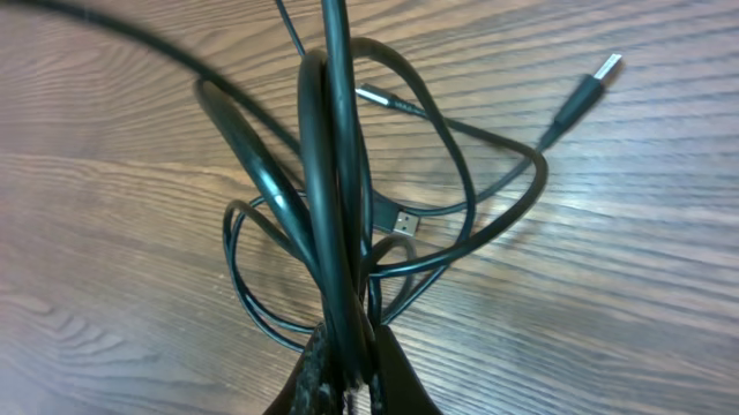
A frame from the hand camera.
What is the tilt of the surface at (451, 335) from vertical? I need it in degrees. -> 90°
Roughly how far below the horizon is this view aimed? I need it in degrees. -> 63°
